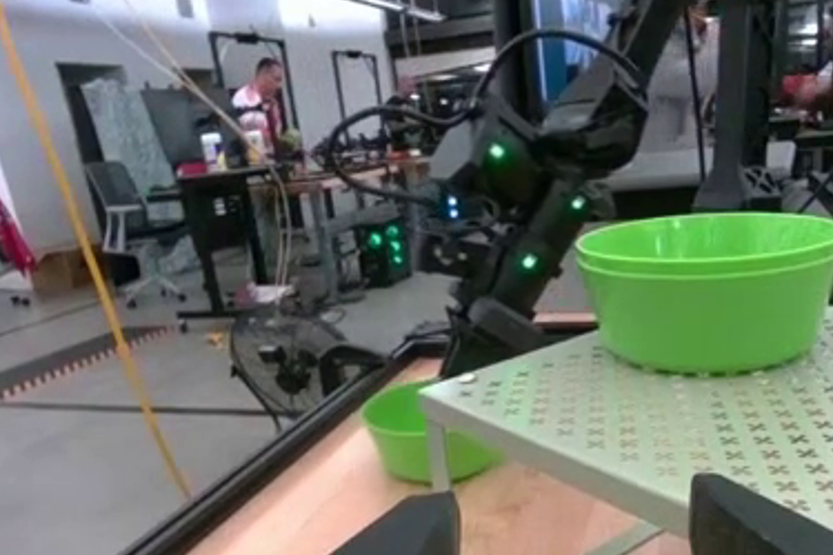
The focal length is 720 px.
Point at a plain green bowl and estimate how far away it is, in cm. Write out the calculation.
Location: (689, 325)
Endpoints: (599, 320), (825, 309)
Apparent span = sqrt((825 - 599)^2 + (320 - 309)^2) = 226 px
Actual span ≈ 9.4 cm
Depth = focal length * actual span / apparent span = 720 * 9.4 / 226 = 29.9 cm
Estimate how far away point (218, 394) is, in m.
3.212
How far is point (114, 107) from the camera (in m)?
4.684
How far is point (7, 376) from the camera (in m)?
3.752
